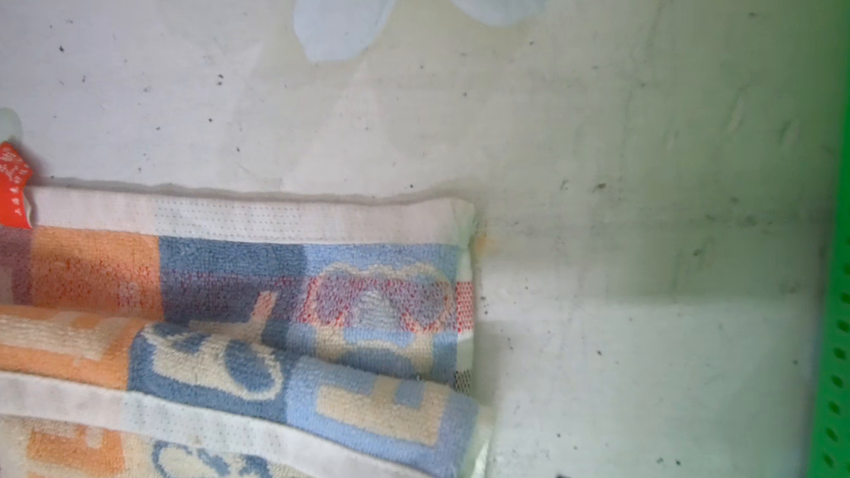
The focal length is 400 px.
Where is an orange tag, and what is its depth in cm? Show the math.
Location: (6, 174)
Opposite edges: (6, 225), (9, 144)
Span in the image = sqrt((9 - 6)^2 + (225 - 144)^2) = 81 px
Real span: about 3.1 cm
Depth = focal length * real span / span in the image = 400 * 3.1 / 81 = 15.3 cm
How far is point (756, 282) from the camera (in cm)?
13.0
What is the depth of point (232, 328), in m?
0.156
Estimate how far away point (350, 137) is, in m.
0.144
